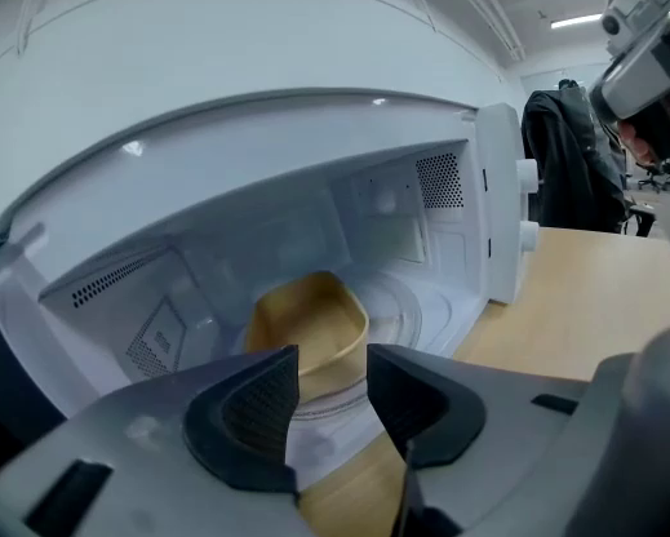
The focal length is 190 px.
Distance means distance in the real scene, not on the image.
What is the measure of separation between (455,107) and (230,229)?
0.31 m

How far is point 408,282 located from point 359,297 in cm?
7.2

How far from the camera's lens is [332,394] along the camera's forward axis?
0.15 m

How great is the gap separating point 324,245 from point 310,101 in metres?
0.30

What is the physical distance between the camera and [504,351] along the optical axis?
0.541 ft

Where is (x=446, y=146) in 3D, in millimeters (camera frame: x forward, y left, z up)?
(149, -105, 113)

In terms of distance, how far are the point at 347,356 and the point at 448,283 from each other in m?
0.17

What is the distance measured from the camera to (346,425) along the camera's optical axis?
130 millimetres

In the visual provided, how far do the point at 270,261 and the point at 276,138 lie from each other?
10.51 inches

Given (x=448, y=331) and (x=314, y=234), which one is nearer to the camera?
(x=448, y=331)

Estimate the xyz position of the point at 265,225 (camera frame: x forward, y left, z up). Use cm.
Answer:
(30.3, 11.4, 7.0)

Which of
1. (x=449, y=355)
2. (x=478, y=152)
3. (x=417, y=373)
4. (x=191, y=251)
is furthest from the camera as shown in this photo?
(x=191, y=251)

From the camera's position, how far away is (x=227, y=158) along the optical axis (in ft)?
0.20

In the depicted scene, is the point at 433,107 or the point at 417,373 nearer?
the point at 417,373

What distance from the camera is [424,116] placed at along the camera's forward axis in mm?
100

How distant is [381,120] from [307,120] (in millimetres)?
43

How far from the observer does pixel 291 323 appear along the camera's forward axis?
23.4 cm

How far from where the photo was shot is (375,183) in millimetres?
247

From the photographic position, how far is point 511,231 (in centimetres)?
16.5

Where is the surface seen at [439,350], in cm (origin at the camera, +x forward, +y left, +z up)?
(16.6, -9.8, -7.8)

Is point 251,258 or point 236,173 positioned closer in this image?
point 236,173

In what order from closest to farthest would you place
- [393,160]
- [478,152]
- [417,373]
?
[417,373] < [478,152] < [393,160]

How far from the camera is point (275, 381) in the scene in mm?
77
